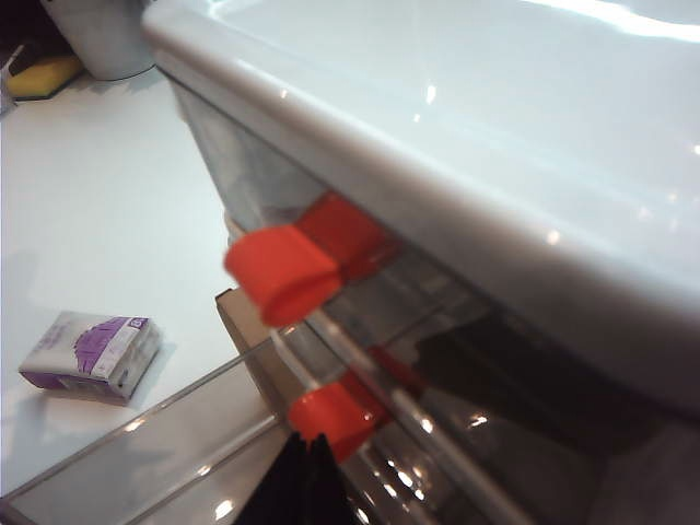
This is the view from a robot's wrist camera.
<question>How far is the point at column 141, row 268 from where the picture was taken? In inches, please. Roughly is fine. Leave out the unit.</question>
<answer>18</answer>
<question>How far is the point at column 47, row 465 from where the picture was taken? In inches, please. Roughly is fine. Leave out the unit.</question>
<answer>12</answer>
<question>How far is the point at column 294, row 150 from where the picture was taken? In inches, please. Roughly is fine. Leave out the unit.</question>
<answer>3</answer>
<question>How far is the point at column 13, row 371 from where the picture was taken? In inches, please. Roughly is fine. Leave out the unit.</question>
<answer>15</answer>
